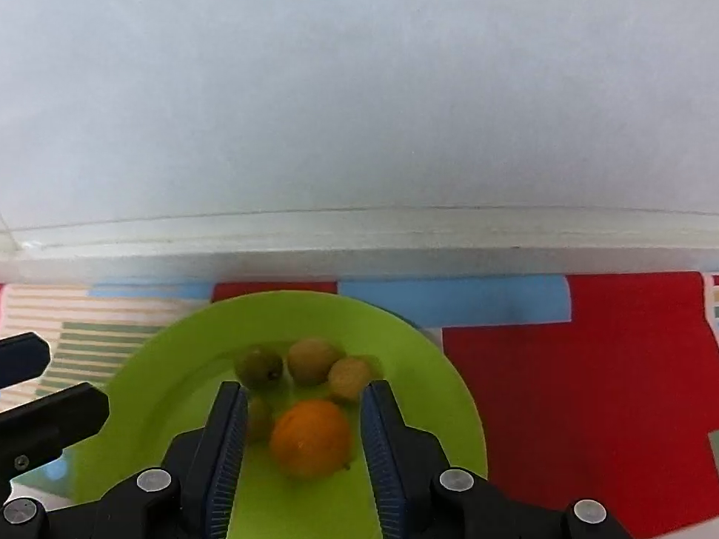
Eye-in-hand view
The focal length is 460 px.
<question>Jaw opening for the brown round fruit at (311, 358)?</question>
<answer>25 millimeters</answer>
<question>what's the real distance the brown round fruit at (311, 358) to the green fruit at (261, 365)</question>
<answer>28 millimeters</answer>
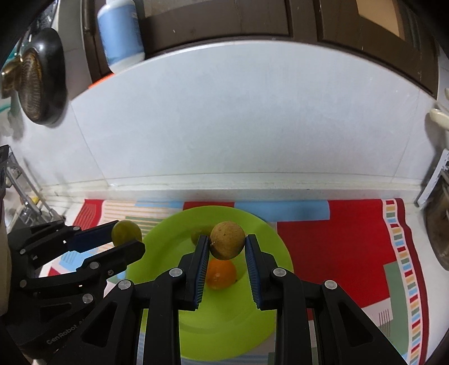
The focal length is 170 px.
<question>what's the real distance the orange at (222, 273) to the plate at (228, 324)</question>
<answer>65 millimeters</answer>
